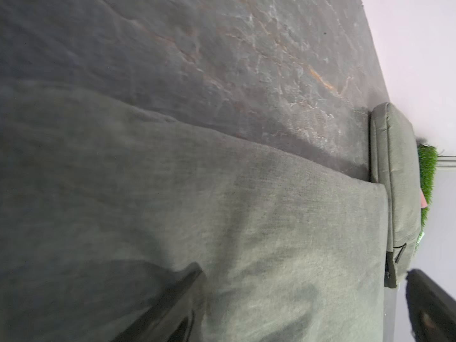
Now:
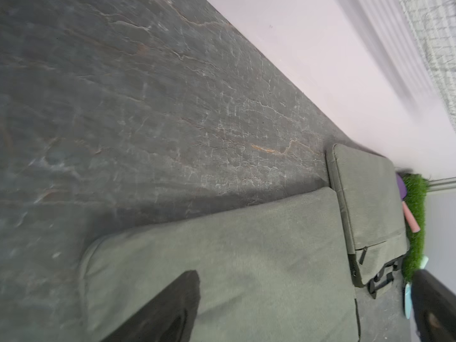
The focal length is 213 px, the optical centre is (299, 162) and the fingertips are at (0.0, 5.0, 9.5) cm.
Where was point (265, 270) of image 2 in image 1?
[335, 284]
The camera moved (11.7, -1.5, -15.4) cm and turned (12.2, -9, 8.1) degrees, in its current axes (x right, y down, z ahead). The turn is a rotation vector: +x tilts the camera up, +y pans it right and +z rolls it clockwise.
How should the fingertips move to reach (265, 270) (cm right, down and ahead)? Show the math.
Match in image 1: (335, 284)
Lens distortion: small
Corrected for the turn = (335, 284) rotated by (-12.2, 9, -8.1) degrees = (405, 352)
Shift in x = 405 - 265 = 140 px
Pixels from centre = 405 - 299 = 106 px
Depth = (focal length * move right - pixels from centre * move ahead) / shift = (213 * 11.7 - 106 * (-15.4)) / 140 = (2492.1 - (-1632.4)) / 140 = 4124.5 / 140 = 29.5 cm
Right of the camera ≈ -4.7 cm
Down from the camera ≈ 14.1 cm
From the fingertips = (right, down, depth) - fingertips = (-4.7, 14.1, 29.5) - (0.0, 5.0, 9.5) = (-4.7, 9.1, 20.0) cm
Between the fingers? no
